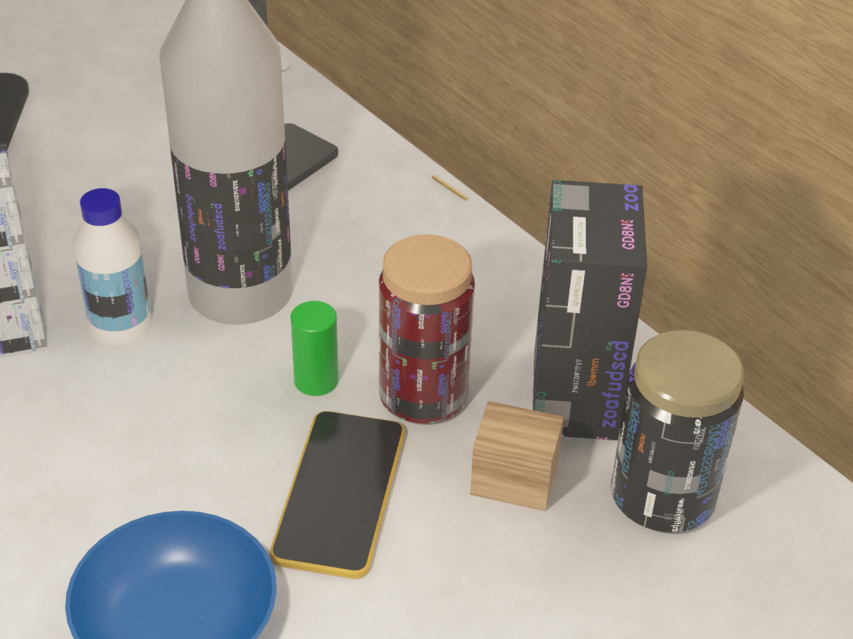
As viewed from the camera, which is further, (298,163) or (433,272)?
(298,163)

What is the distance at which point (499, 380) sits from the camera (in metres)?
1.153

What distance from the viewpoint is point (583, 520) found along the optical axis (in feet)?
3.451

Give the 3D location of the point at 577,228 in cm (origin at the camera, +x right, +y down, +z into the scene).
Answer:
(10.5, -6.3, 101.6)

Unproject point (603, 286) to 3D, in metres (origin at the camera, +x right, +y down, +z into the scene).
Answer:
(0.122, -0.023, 1.004)

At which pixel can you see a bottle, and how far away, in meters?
(111, 270), 1.119 meters

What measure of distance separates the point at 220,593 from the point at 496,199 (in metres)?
0.936

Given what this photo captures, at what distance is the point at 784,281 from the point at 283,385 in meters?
0.587

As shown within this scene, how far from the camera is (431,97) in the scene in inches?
72.98

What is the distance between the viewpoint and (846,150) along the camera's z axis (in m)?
1.337

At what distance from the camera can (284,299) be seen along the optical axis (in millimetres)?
1206

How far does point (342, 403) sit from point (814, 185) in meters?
0.540

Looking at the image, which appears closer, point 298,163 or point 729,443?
point 729,443

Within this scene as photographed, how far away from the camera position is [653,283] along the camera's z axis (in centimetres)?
165.1

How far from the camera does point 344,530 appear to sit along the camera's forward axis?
103.0cm

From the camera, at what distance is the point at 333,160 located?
1358 mm

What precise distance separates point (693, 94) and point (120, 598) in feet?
2.606

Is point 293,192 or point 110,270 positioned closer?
point 110,270
